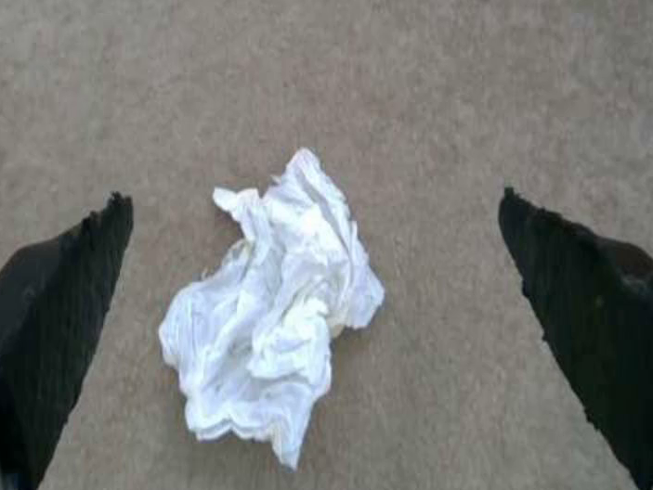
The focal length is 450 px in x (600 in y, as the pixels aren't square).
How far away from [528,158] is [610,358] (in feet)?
0.608

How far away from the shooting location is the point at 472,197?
256 millimetres

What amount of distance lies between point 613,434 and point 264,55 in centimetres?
24.3

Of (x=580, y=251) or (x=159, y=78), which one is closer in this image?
(x=580, y=251)

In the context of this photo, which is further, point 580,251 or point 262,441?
point 262,441

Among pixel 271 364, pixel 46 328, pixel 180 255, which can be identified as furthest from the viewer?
pixel 180 255

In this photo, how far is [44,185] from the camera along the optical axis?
0.835ft

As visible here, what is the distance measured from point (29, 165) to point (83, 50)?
69mm

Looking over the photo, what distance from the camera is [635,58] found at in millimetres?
280

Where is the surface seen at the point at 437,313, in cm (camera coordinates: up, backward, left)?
(-2.6, -23.7, -5.6)

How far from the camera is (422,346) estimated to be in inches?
9.12

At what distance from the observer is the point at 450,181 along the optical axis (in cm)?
25.8

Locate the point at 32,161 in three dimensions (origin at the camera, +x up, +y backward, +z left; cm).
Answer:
(3.8, -25.9, 18.2)

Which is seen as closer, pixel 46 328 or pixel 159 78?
pixel 46 328

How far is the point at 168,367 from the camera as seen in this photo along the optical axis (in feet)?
0.741

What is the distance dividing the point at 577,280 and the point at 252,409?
0.461ft

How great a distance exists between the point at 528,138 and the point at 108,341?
0.809ft

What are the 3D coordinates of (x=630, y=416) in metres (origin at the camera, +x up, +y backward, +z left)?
(-0.024, -0.090, -0.056)

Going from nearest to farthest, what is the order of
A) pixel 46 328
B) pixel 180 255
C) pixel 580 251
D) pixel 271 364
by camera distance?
pixel 46 328 → pixel 580 251 → pixel 271 364 → pixel 180 255

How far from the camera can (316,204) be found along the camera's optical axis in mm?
231

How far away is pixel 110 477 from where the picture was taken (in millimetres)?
211

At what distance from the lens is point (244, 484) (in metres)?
0.211

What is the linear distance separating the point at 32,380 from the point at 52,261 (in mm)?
19
